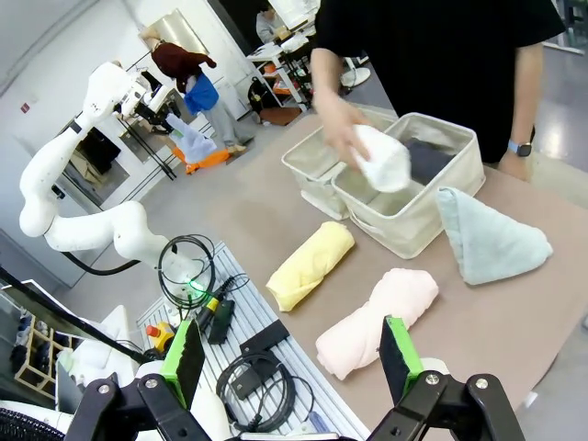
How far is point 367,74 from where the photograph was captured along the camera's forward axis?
10.716ft

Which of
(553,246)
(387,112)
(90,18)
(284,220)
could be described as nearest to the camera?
(553,246)

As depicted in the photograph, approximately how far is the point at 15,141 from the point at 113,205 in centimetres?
166.7

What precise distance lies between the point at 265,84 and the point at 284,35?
635 millimetres

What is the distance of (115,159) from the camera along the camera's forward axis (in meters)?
3.898

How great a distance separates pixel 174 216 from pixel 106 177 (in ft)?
4.576

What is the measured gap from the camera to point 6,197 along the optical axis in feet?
10.193

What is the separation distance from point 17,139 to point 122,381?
3.957 m

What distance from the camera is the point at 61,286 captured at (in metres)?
3.970

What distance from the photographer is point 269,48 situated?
3143mm

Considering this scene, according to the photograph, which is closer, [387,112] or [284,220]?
[284,220]

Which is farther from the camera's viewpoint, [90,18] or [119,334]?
[90,18]

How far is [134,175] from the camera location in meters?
4.113

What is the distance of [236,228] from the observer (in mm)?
1049

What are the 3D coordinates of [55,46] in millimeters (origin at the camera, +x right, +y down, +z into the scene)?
(-2974, -2259, 2918)

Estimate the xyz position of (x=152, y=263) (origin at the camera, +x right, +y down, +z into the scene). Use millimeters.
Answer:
(-467, 115, 1021)

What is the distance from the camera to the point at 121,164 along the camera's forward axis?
397.3cm

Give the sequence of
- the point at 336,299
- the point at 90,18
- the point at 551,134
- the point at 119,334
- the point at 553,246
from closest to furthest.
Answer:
the point at 553,246, the point at 336,299, the point at 119,334, the point at 551,134, the point at 90,18

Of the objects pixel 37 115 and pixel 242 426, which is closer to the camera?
pixel 242 426

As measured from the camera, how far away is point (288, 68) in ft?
10.045

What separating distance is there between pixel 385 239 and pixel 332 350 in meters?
0.267

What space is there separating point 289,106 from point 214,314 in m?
3.117

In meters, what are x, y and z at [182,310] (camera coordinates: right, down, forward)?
(-0.391, 0.286, 1.095)
